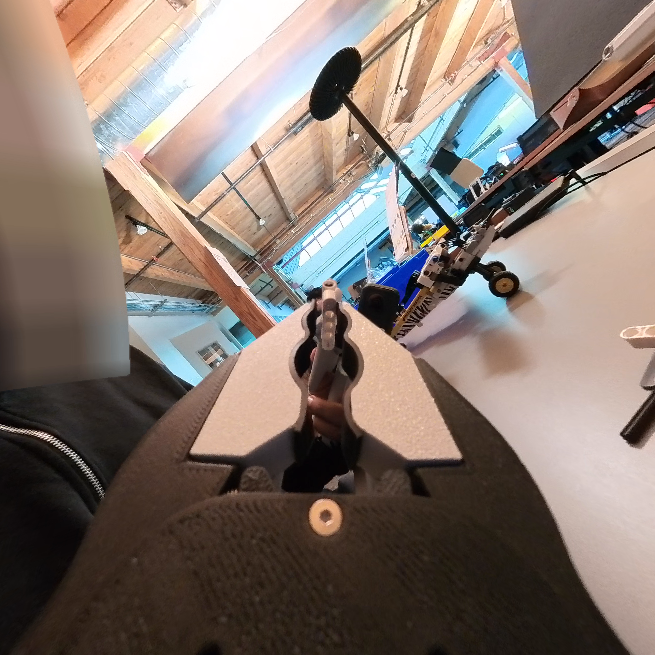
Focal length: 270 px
Operator: Does the camera see the table seen at (531,390) from a shorter distance than the wheeled brick model seen at (457,266)? Reply YES or NO.
Robot: YES
Operator: What's the difference between how far the light grey holed beam seen at (328,319) is and how far the spot at pixel (399,651) is from the camera? Roughly is fine.
Robot: 10 centimeters
Operator: From the camera, how far is the black gear seen at (335,85)? Roughly is fine.
Robot: 165 centimeters
Operator: In terms of depth, which comes first from the camera: the spot at pixel (165,420) or the spot at pixel (139,218)?
Robot: the spot at pixel (165,420)
Operator: which one closer to camera, the spot at pixel (437,53) or the spot at pixel (599,88)?
Robot: the spot at pixel (599,88)
